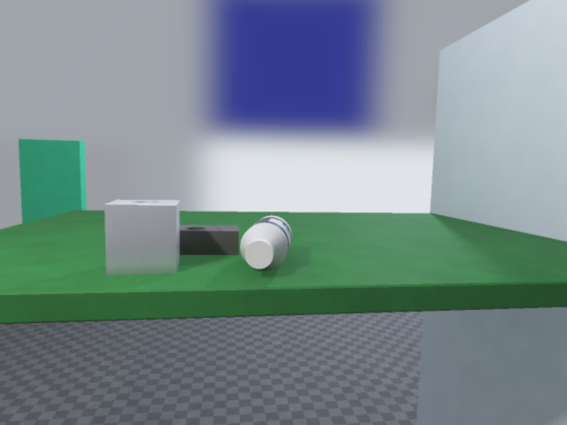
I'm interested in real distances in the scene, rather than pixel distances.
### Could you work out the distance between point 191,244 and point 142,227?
approximately 11.0 cm

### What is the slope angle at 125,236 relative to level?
approximately 90 degrees

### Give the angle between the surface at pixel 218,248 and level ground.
approximately 90 degrees

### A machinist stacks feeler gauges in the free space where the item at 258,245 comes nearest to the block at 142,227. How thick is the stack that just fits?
approximately 7.0 cm

